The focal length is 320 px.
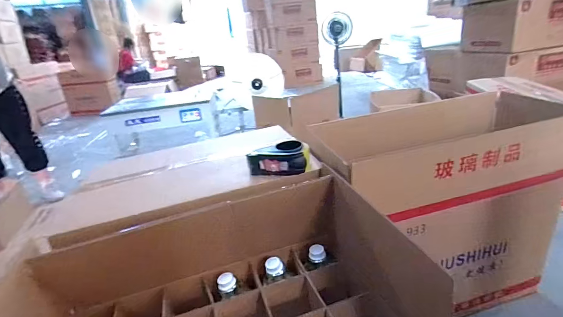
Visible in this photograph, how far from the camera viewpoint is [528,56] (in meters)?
1.84

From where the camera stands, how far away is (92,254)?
686 mm

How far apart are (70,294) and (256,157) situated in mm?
489

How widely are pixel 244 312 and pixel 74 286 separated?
0.36 meters

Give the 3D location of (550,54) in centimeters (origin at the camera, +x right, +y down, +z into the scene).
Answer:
(150.8, -58.0, 180.8)

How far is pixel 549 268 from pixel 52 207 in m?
2.38

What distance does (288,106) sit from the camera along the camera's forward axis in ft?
7.88

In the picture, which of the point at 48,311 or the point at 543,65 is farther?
the point at 543,65

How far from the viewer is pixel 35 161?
2.11 m

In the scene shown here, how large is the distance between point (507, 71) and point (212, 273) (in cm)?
200.2

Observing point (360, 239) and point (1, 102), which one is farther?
point (1, 102)

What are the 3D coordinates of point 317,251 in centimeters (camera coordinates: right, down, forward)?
(9.4, 24.0, 83.7)

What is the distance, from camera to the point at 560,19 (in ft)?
5.63

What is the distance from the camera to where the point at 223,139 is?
4.274 ft

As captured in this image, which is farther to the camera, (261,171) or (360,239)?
(261,171)

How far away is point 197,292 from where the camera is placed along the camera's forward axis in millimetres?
813

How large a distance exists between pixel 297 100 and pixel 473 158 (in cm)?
170.5

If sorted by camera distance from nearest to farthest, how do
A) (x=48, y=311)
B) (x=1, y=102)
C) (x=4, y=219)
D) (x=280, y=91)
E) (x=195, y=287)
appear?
(x=48, y=311) → (x=195, y=287) → (x=4, y=219) → (x=1, y=102) → (x=280, y=91)

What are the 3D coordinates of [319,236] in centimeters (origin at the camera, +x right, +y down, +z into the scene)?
(9.9, 20.1, 83.2)

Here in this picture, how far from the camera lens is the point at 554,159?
930 mm

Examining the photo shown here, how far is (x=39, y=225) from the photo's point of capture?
172.4 centimetres

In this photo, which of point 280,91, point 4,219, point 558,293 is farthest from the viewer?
point 280,91

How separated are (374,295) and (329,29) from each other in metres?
2.34
